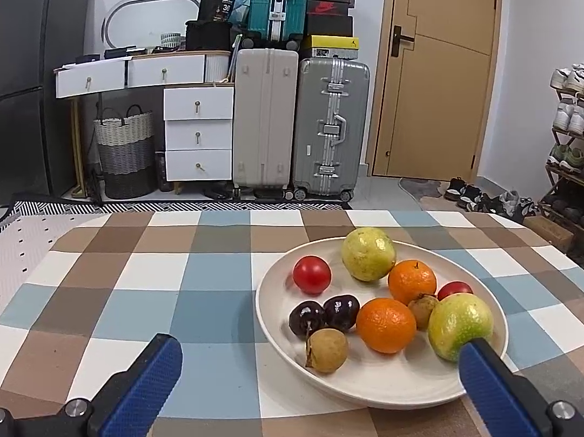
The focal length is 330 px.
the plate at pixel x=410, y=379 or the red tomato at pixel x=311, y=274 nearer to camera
The plate.
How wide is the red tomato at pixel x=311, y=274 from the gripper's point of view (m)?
About 0.040 meters.
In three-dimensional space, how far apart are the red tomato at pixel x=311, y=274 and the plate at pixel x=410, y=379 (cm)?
About 14.7 centimeters.
